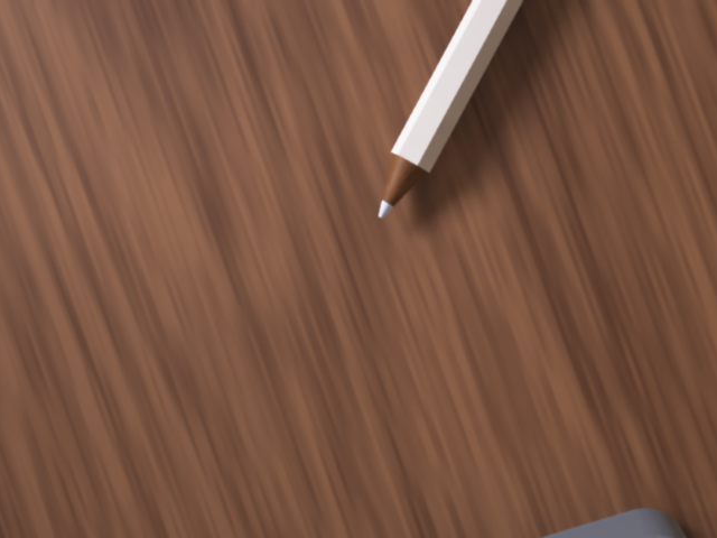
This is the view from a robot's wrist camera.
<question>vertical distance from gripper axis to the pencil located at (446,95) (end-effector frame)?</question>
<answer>1cm up.</answer>
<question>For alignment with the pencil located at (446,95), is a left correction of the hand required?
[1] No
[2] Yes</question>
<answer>1</answer>
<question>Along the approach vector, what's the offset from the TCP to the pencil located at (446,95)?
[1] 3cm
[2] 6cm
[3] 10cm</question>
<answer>3</answer>
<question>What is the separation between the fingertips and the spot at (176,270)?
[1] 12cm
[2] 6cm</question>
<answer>1</answer>
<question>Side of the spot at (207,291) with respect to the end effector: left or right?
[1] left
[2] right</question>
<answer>1</answer>
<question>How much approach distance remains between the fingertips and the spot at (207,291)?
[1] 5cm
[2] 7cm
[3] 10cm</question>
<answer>3</answer>
